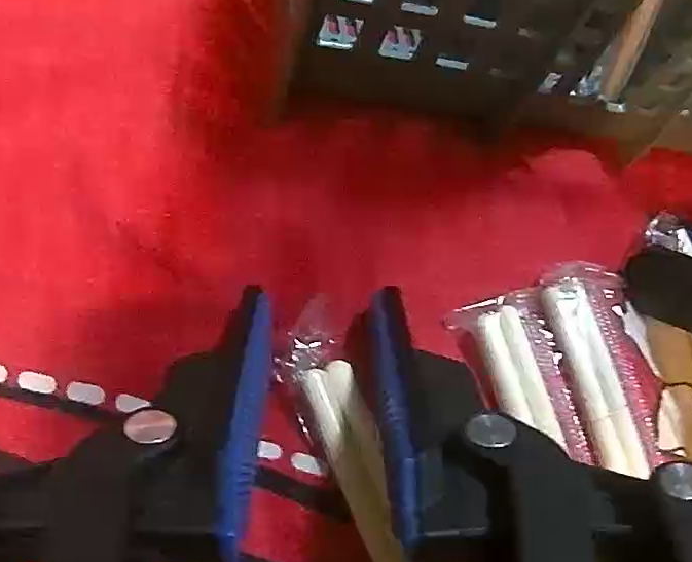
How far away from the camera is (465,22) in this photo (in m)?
0.126

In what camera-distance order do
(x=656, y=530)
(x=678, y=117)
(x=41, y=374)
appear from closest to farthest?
(x=656, y=530)
(x=41, y=374)
(x=678, y=117)

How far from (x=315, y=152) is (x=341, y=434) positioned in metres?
0.061

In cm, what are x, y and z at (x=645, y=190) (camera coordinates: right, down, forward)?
(8.6, -2.3, 16.7)

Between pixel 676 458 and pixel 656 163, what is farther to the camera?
pixel 656 163

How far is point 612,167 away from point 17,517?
0.536 ft

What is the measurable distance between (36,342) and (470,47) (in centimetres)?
10.9

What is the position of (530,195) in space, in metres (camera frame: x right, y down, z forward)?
(0.046, -0.020, 0.151)

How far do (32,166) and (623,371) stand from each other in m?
0.134

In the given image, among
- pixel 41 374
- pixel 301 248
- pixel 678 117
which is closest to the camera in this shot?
pixel 41 374

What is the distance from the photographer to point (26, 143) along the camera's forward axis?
11.5 centimetres

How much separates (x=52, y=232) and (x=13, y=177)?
0.58 inches

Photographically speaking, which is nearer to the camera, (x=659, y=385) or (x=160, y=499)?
(x=160, y=499)

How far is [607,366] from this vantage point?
5.24 inches

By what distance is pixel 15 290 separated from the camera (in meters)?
0.105

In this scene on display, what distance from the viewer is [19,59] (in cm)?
12.1

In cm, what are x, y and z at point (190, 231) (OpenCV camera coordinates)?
(-3.0, -0.9, 12.1)

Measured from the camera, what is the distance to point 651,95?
0.154 m

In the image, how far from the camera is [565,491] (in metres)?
0.071

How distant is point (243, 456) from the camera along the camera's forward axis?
0.082 metres

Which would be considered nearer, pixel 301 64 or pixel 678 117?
pixel 301 64

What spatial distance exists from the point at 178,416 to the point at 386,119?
0.090m

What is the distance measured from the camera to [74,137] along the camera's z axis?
0.393 feet
